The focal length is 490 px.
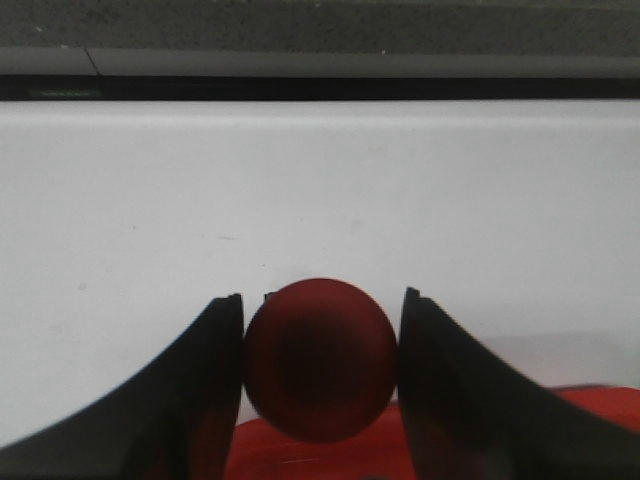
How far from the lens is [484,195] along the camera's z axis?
1.064 feet

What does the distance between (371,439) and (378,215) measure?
0.13m

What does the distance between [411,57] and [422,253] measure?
0.390 ft

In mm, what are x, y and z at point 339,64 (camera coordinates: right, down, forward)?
(11, -94, 301)

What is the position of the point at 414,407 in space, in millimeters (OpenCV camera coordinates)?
(20, 40, 105)

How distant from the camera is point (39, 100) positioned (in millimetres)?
314

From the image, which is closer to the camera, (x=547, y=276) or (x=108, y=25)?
(x=108, y=25)

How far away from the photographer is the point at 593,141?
34.4 centimetres

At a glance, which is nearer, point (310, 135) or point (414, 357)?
point (414, 357)

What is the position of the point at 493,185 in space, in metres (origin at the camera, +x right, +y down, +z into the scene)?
(0.115, -0.021, 0.327)

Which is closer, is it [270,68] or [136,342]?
[136,342]

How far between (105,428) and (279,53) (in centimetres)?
24.9

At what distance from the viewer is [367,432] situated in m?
0.25

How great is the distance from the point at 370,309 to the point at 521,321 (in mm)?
221

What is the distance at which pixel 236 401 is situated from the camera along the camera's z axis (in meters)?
0.11

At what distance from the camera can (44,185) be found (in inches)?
11.63

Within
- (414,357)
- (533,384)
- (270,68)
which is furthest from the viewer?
(270,68)

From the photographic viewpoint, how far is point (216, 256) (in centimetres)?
29.5

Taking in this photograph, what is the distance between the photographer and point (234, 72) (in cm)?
31.3

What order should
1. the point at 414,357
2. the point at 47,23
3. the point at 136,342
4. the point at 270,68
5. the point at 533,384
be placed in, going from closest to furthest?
the point at 533,384, the point at 414,357, the point at 47,23, the point at 136,342, the point at 270,68

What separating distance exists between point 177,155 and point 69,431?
0.26 metres

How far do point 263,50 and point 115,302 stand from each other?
0.541 ft

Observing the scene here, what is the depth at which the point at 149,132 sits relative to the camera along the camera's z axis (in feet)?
1.02
